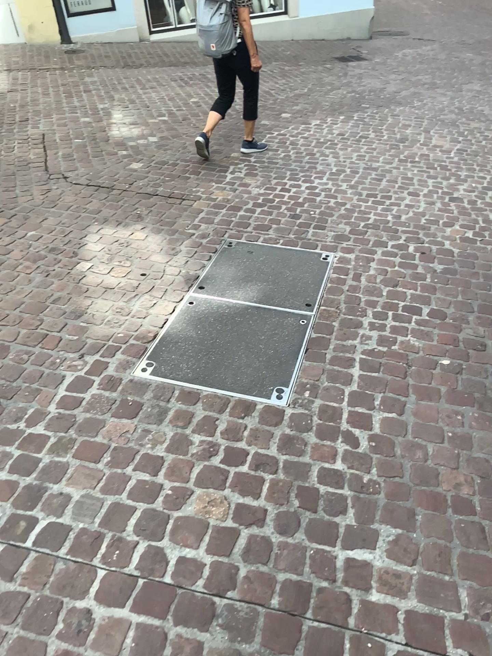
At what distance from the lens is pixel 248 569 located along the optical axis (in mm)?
1523

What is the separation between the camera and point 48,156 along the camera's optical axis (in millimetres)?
4438

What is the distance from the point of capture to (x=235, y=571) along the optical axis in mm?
1518

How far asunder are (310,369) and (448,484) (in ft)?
2.35

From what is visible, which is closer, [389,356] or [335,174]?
[389,356]

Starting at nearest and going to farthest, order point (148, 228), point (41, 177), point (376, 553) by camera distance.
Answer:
1. point (376, 553)
2. point (148, 228)
3. point (41, 177)

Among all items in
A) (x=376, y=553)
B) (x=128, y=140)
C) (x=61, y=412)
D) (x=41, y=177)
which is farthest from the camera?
(x=128, y=140)

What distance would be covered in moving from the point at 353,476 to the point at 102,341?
124 centimetres

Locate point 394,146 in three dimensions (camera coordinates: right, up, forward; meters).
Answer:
(1.31, 1.53, 4.75)

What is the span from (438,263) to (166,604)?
2.28 m

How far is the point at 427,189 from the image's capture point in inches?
154

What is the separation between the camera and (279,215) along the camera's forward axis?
3.55 metres

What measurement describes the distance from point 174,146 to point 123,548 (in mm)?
3823

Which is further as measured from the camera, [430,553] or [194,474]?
[194,474]

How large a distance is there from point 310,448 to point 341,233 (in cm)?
177

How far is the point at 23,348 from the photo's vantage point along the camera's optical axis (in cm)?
238

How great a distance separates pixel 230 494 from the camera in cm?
174

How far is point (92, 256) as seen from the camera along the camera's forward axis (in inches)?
120

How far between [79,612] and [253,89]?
12.2ft

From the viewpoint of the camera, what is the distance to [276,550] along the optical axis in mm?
1571

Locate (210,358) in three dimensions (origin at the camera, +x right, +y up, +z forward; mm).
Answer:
(-148, -161, 2322)

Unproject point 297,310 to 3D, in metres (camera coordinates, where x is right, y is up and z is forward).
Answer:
(0.25, 0.05, 2.63)

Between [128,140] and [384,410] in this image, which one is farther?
[128,140]
